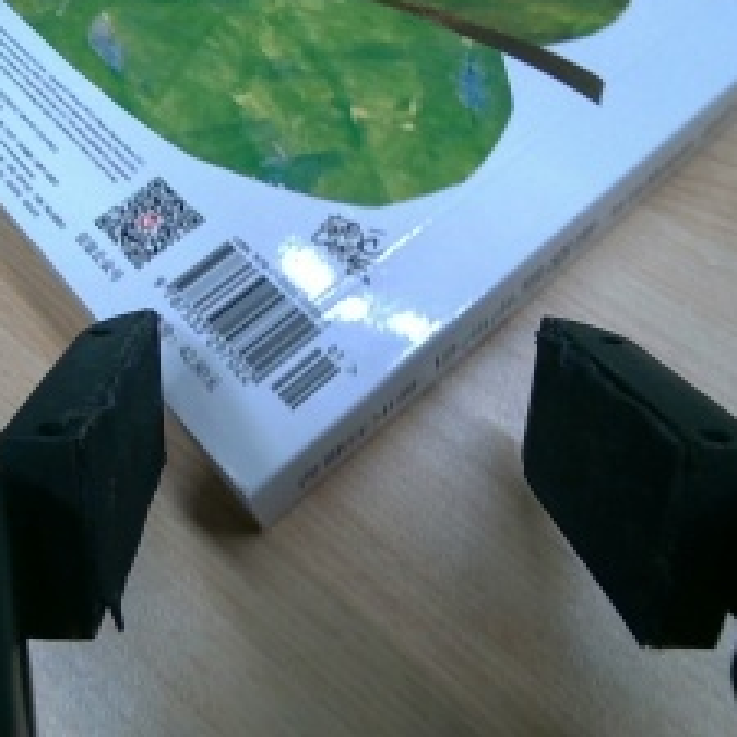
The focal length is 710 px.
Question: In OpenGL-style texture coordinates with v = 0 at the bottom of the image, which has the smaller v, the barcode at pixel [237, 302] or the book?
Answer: the barcode

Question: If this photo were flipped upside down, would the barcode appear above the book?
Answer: yes

